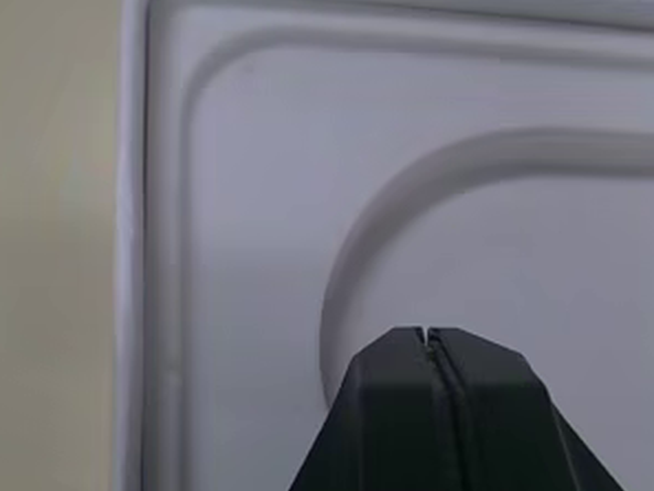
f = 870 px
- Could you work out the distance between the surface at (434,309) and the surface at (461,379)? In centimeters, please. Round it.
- Around 3 cm.
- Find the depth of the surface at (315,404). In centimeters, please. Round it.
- Around 10 cm.
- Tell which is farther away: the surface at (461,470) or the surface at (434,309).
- The surface at (434,309).
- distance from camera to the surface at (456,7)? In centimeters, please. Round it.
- Around 12 cm.
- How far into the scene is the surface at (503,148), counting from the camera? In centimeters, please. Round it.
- Around 12 cm.
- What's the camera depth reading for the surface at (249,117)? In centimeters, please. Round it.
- Around 11 cm.
